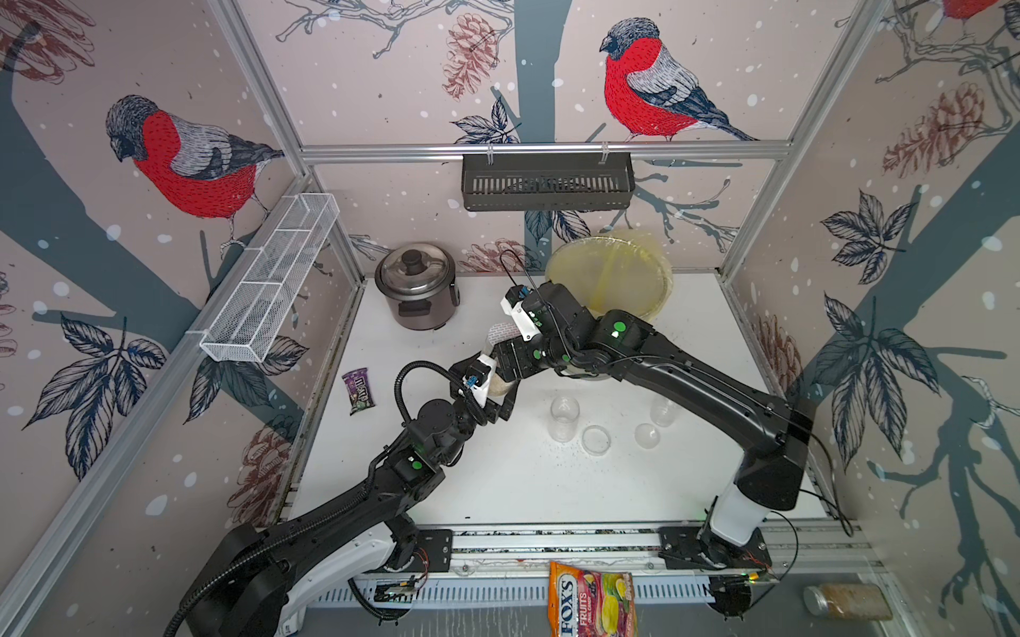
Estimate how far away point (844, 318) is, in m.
0.780
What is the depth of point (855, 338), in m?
0.755
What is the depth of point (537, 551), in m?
0.761
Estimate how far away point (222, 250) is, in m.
0.744
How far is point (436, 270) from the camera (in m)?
1.000
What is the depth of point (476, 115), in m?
0.917
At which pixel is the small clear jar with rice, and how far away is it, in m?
(564, 409), 0.848 m
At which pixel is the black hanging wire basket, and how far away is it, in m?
(568, 181), 1.084 m
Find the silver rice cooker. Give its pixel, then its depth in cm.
(416, 281), 99.4 cm
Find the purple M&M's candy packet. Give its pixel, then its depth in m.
(360, 397), 0.950 m
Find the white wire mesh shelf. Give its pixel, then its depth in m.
(243, 329), 0.711 m
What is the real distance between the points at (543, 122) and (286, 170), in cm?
63.9
